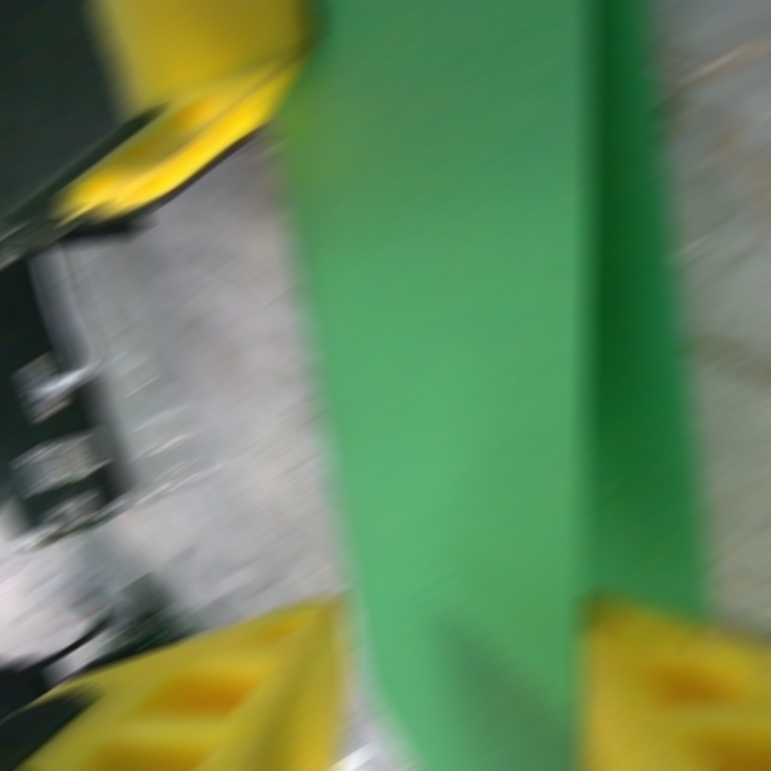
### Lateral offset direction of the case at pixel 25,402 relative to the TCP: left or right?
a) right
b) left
b

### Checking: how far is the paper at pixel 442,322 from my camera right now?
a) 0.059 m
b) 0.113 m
b

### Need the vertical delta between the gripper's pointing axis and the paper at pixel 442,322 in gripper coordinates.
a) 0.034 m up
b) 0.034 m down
a

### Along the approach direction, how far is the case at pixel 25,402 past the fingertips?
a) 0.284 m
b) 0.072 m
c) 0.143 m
a

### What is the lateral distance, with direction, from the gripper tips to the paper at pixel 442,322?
0.001 m left.

